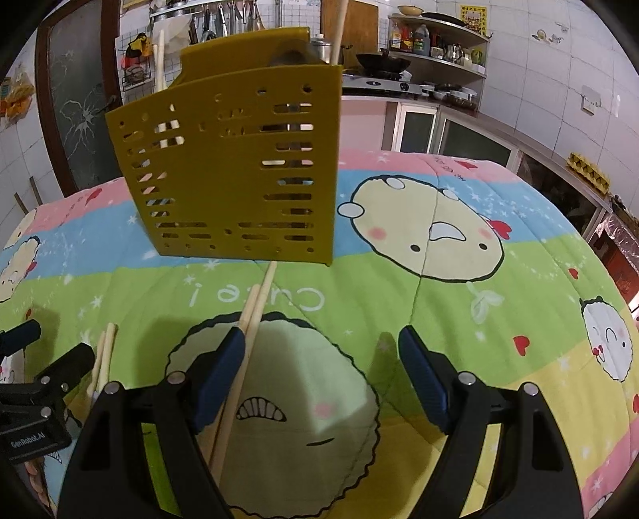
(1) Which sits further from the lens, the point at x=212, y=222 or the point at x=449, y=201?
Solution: The point at x=449, y=201.
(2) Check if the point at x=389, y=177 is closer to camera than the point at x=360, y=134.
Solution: Yes.
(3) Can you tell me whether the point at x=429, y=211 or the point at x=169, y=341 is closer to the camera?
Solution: The point at x=169, y=341.
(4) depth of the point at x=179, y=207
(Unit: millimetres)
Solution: 146 millimeters.
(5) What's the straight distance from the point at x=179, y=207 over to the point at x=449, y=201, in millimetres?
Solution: 243 millimeters.
